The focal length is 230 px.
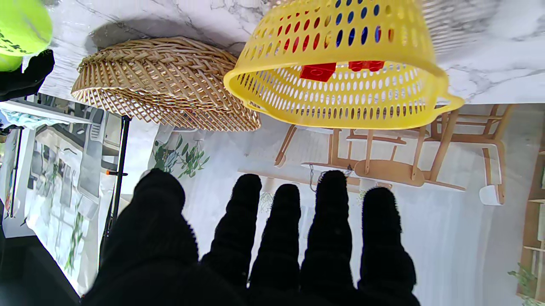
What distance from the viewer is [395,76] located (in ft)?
0.777

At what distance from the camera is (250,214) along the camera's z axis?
0.126 metres

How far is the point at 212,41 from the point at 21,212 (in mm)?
3918

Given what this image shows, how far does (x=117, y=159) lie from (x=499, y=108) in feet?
5.462

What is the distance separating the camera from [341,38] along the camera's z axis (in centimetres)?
13.2

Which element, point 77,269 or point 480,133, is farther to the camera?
point 77,269

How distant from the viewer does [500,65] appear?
220 mm

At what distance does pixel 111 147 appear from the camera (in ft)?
4.549

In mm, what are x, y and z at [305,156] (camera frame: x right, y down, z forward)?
(120, -20, 736)

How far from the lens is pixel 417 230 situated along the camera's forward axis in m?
0.610

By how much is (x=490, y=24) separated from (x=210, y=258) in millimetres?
254

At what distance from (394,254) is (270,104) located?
200mm

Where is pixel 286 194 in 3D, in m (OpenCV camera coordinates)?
(0.011, 0.017, 0.129)

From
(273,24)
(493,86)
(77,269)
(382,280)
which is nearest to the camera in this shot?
(382,280)

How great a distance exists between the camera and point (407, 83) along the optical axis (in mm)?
229

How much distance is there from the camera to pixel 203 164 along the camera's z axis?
919 millimetres

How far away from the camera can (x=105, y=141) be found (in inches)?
55.25

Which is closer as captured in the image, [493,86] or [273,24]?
[273,24]

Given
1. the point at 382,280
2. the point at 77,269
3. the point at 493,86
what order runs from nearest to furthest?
1. the point at 382,280
2. the point at 493,86
3. the point at 77,269

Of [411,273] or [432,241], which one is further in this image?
[432,241]

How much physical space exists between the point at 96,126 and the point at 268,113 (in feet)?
6.256

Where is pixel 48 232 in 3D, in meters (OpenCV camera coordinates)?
(-2.043, 0.650, 2.137)

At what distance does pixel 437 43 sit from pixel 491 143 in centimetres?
53.8
